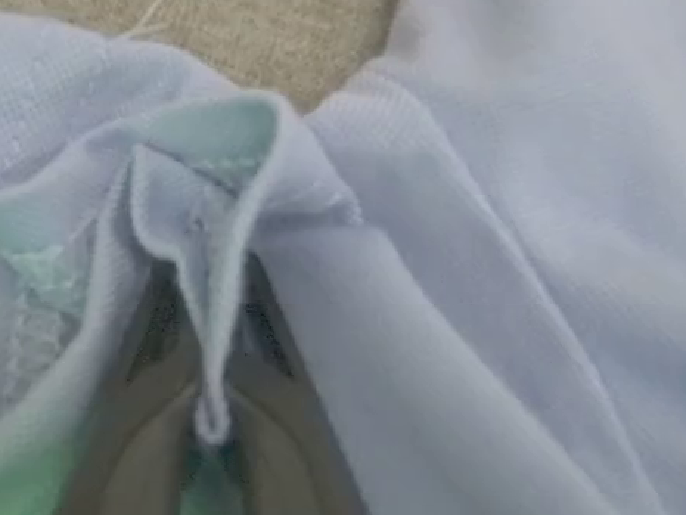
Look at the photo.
the sleeve near (22, 155) camera range - 9.1 centimeters
the spot at pixel (605, 343) ↔ the sleeve near (22, 155) distance - 9.7 centimeters
depth separation the spot at pixel (102, 129) to the spot at pixel (568, 325) - 3.0 centimeters
depth at the spot at pixel (593, 343) - 12.8 centimeters
the spot at pixel (553, 419) depth value - 12.1 centimeters
